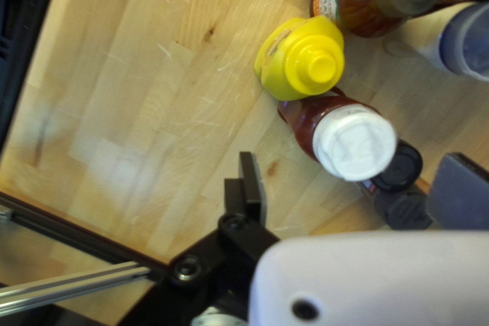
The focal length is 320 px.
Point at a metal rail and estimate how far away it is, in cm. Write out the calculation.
Position in the image: (40, 292)
Opposite edges: (36, 281), (41, 306)
Size in pixels = √((41 - 36)² + (306 - 281)²) = 25 px
Physical size ≈ 2.7 cm
Depth = focal length · physical size / size in pixels = 320 · 2.7 / 25 = 34.6 cm
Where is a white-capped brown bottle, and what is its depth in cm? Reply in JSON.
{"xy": [354, 143], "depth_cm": 22.4}
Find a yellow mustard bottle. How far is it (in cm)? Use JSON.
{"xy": [299, 57], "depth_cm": 21.5}
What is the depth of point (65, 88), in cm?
36.7
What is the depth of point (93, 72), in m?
0.360
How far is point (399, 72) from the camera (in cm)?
34.9
